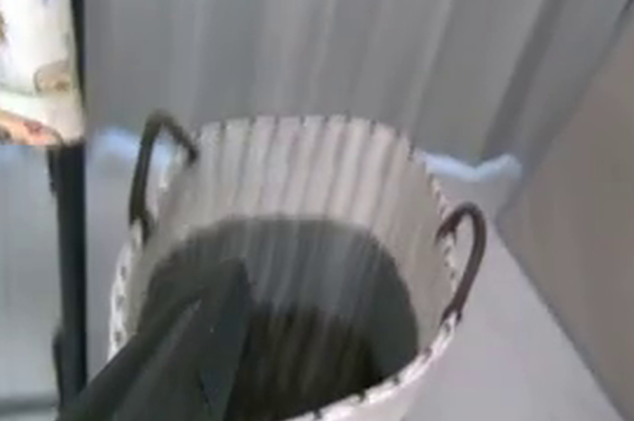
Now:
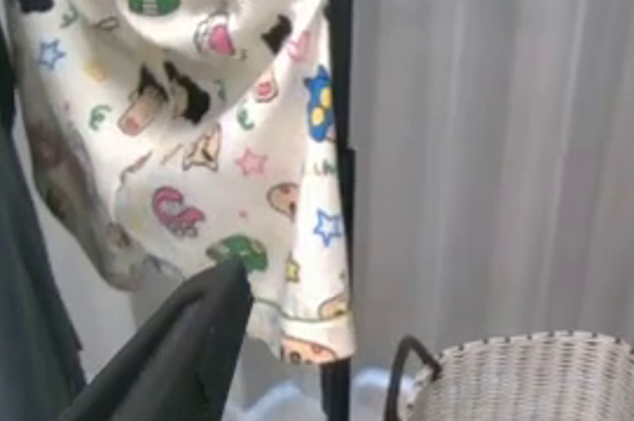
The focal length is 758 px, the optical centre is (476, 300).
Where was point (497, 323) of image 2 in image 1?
[264, 95]
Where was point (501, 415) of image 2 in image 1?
[266, 202]
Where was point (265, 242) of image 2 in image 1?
out of view
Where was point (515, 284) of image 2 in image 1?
[288, 52]
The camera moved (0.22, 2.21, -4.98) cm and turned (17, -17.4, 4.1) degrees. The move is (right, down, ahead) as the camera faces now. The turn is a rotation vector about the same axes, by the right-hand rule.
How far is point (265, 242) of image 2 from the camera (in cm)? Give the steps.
Match in image 1: out of view, so can't triangulate
Depth ≈ 59.9 cm
